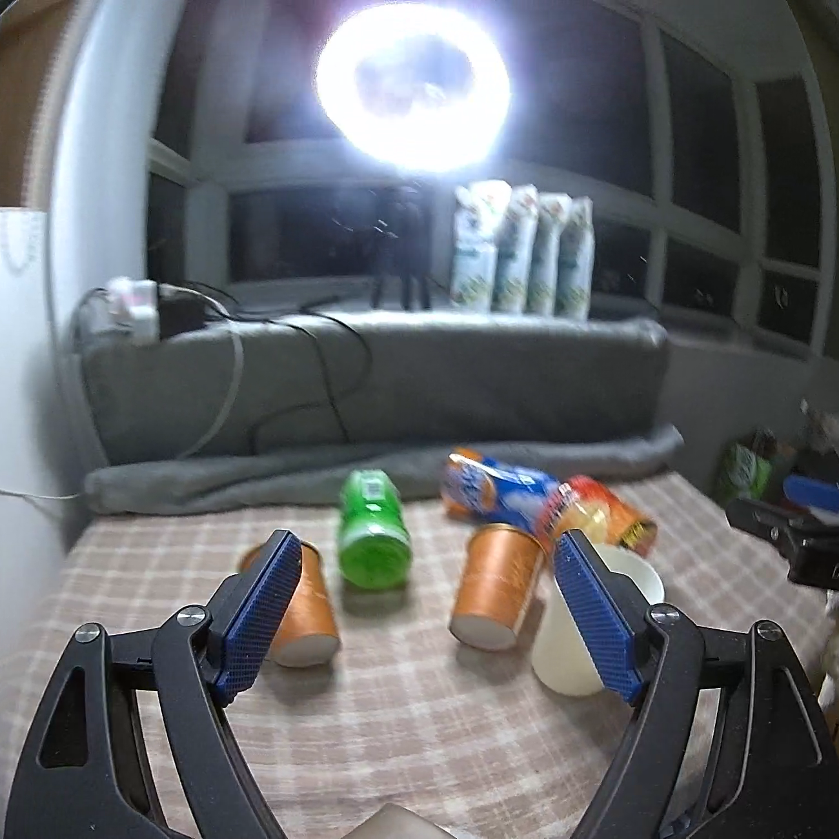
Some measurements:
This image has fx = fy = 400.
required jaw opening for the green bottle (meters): 0.056
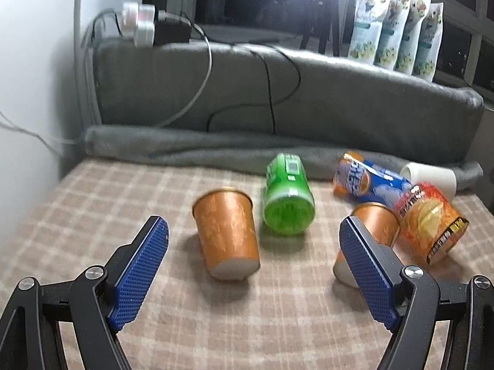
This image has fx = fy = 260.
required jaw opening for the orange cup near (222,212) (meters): 0.058
